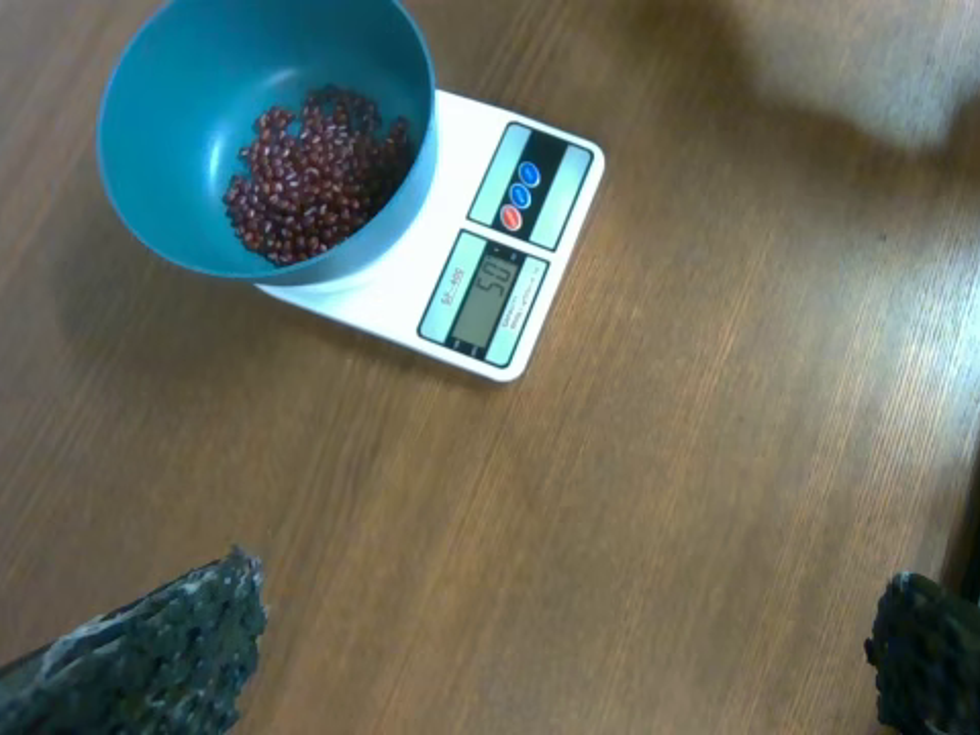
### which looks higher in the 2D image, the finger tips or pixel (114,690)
The finger tips are higher in the 2D image.

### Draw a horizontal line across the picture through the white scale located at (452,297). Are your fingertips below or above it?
In the picture, the fingertips are below the white scale located at (452,297).

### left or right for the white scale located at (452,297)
Left, no doubt.

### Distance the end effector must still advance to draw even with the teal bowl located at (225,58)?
It's 0.328 m.

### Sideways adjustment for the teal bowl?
My estimate is 0.195 m to the left.

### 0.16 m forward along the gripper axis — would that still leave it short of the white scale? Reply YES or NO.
YES

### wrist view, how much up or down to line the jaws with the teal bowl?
Offset is 0.067 m up.

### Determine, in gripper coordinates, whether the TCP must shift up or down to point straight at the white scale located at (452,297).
Move the gripper down.

